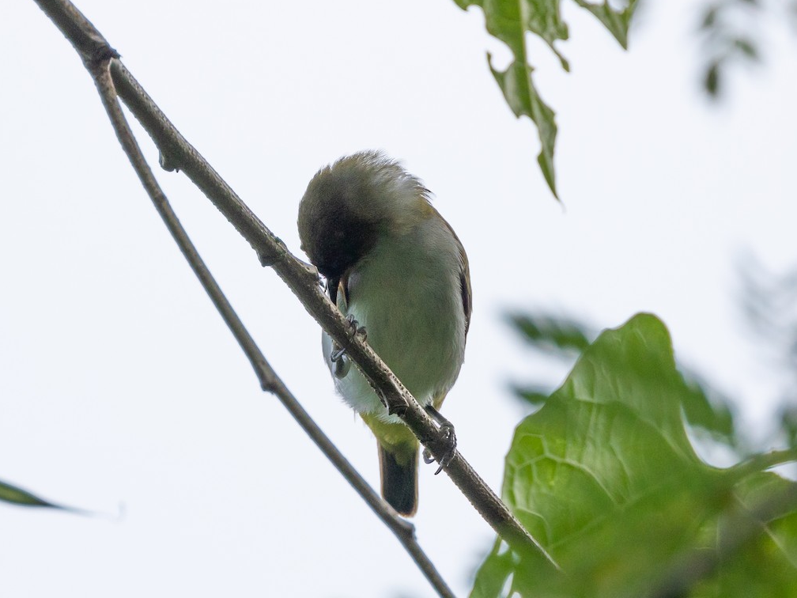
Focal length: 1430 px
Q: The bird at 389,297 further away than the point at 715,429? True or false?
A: true
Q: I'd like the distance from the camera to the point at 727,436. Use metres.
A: The camera is 0.16 metres from the point at 727,436.
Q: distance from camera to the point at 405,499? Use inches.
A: Looks like 16 inches.
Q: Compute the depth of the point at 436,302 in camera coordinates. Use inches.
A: Depth: 15 inches.
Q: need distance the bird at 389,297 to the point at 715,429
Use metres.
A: It's about 0.21 metres.
